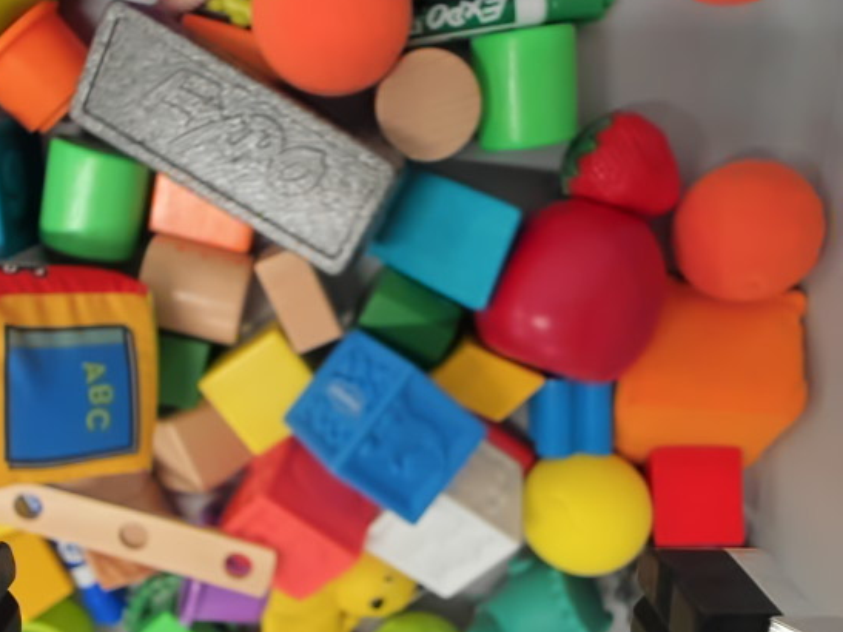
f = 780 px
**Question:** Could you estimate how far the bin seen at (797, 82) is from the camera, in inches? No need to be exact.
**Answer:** That's 14 inches.

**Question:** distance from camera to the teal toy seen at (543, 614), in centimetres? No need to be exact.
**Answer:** 38 centimetres.

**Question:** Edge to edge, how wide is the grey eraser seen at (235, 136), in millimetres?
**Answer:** Roughly 49 millimetres.

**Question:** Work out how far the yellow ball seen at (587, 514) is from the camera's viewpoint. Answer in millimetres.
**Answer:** It's 360 millimetres away.

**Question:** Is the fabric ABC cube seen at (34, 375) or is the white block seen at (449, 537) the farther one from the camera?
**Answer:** The white block.

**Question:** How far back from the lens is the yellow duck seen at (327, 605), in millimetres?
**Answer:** Roughly 403 millimetres from the viewpoint.

